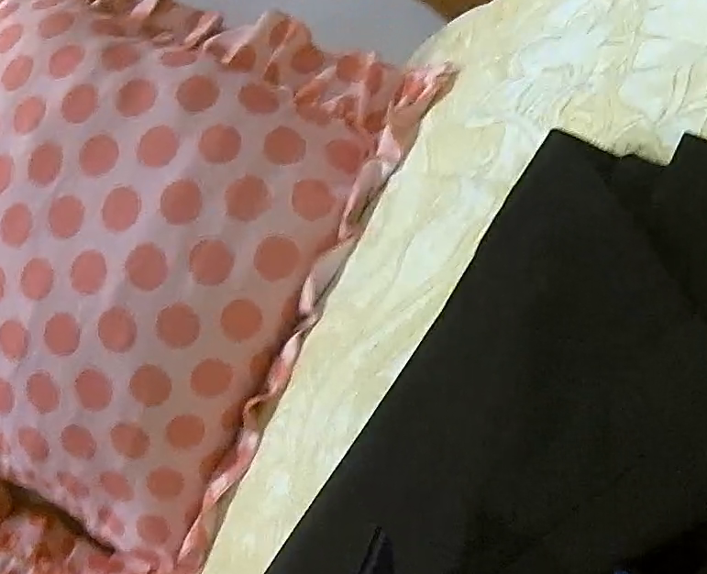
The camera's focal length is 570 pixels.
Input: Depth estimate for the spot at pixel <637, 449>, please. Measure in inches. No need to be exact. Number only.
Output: 4
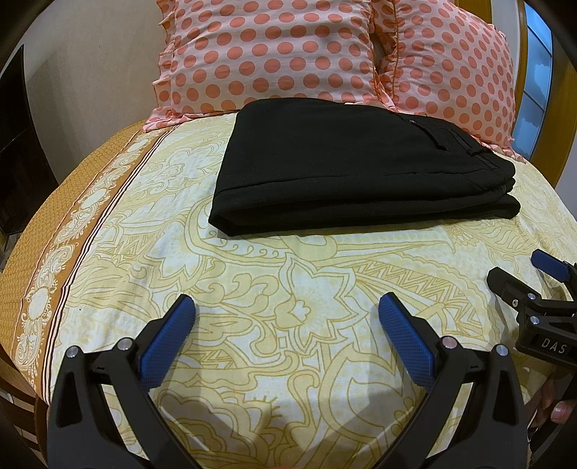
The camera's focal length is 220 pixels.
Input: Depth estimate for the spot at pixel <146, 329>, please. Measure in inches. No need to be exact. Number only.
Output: 3
